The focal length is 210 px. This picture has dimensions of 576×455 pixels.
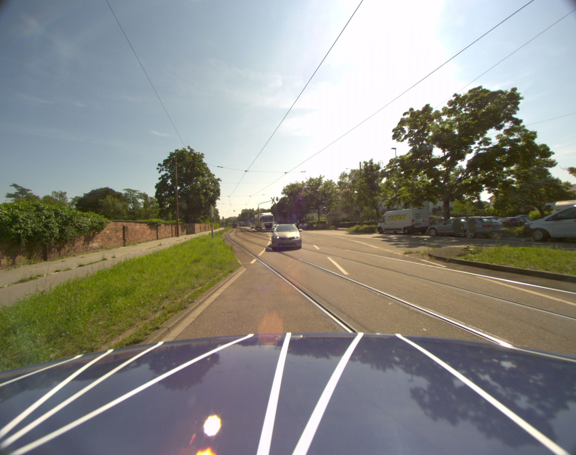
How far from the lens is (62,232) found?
34.2 ft

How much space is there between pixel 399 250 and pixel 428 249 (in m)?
1.40

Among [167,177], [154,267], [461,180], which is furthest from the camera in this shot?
[167,177]

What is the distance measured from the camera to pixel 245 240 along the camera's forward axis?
22108 mm

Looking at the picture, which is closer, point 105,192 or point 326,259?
point 326,259

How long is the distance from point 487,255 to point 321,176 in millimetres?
43206

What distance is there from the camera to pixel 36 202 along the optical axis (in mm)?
62854

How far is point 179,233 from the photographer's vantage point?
32.6 m

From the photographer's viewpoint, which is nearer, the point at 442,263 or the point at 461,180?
the point at 442,263

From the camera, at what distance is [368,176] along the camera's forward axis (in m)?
28.6

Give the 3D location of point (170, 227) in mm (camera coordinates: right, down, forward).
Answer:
(-15539, -33, 28335)

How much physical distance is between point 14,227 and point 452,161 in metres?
29.1

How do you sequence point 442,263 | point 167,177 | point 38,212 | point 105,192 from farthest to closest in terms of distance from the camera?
point 105,192
point 167,177
point 38,212
point 442,263

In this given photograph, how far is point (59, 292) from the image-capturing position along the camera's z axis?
15.8 feet

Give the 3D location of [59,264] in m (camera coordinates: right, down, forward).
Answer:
(-10.41, 1.70, 9.78)

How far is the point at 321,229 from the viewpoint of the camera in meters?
44.6

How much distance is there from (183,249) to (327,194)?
3624cm

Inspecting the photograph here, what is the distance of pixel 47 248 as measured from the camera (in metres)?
9.95

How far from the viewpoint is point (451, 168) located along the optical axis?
18.8 meters

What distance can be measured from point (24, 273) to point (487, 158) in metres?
26.6

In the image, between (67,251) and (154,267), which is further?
(67,251)

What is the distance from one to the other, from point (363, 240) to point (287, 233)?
6.73m

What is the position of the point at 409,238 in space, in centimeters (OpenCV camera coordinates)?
(1013, 89, 1758)
